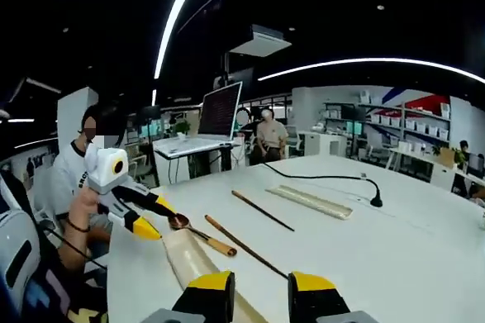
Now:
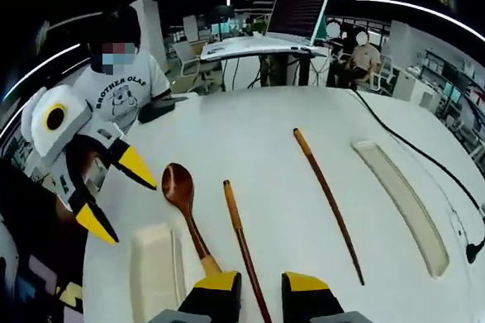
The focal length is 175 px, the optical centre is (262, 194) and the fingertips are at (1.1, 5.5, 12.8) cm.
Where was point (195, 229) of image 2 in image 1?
[198, 232]
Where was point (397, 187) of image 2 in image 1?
[299, 198]
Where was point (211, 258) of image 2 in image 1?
[214, 238]
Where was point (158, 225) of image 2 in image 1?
[175, 235]
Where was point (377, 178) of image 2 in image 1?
[286, 198]
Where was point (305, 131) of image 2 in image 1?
[238, 190]
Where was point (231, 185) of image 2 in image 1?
[209, 216]
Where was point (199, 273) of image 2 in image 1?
[210, 249]
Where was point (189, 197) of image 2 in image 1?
[189, 222]
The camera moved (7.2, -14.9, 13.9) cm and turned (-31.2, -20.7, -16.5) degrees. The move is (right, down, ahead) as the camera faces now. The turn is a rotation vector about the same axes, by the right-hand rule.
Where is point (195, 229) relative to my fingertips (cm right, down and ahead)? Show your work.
Match in image 1: (198, 232)
Lens distortion: small
Without the rotation = (198, 232) rotated by (31.2, 20.7, 16.5) degrees = (269, 124)
Shift in y = 124 - 229 = -105 px
Pixels from centre = 124 - 194 = -70 px
Depth = (focal length × move down - pixels from centre × move ahead) / shift = (175 × (-14.9) - (-70) × 13.9) / (-105) = (-2607.5 - (-973)) / (-105) = -1634.5 / (-105) = 15.6 cm
Right of the camera ≈ -6.4 cm
Down from the camera ≈ 3.3 cm
From the fingertips = (right, down, depth) - fingertips = (-6.4, 3.3, 15.6) - (1.1, 5.5, 12.8) = (-7.5, -2.2, 2.8) cm
Between the fingers? no
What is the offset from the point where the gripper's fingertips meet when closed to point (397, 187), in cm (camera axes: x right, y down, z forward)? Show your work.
Match in image 1: (299, 198)
Lens distortion: large, but it mostly cancels out here
Without the rotation = (299, 198) rotated by (31.2, 20.7, 16.5) degrees = (400, 112)
Shift in y = 112 - 187 = -75 px
Pixels from centre = 112 - 194 = -82 px
Depth = (focal length × move down - pixels from centre × move ahead) / shift = (175 × (-14.9) - (-82) × 13.9) / (-75) = (-2607.5 - (-1139.8)) / (-75) = -1467.7 / (-75) = 19.6 cm
Right of the camera ≈ 19.4 cm
Down from the camera ≈ -1.0 cm
From the fingertips = (right, down, depth) - fingertips = (19.4, -1.0, 19.6) - (1.1, 5.5, 12.8) = (18.3, -6.5, 6.8) cm
Between the fingers? no
